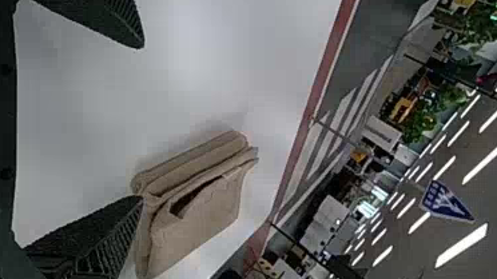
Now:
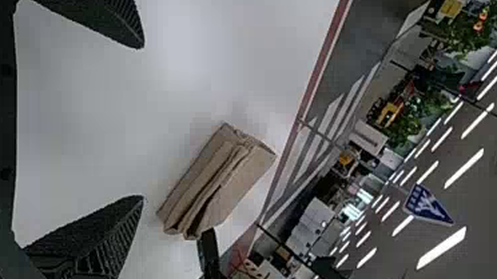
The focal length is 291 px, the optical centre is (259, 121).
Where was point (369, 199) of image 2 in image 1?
[384, 196]
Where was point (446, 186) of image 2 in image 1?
[465, 182]
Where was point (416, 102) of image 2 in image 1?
[430, 96]
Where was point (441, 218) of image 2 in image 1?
[461, 215]
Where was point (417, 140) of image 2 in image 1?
[432, 135]
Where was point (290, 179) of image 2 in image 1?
[303, 177]
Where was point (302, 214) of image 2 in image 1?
[316, 211]
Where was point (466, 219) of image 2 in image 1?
[487, 216]
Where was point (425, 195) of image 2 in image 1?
[443, 191]
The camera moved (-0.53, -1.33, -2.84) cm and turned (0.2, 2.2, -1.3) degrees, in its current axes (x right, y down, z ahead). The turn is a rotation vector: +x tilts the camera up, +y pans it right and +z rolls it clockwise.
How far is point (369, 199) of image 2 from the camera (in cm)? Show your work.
In image 1: (384, 196)
Lens distortion: small
With the camera's turn undone = (384, 196) rotated by (-0.2, -2.2, 1.3) degrees = (369, 199)
Parallax in x = 369 - 369 = 0 px, too small to triangulate
Estimated depth ~ 797.5 cm
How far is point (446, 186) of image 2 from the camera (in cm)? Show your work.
In image 1: (465, 182)
Lens distortion: small
With the camera's turn undone = (465, 182) rotated by (-0.2, -2.2, 1.3) degrees = (447, 186)
Parallax in x = 447 - 446 = 1 px, too small to triangulate
Estimated depth ~ 533.8 cm
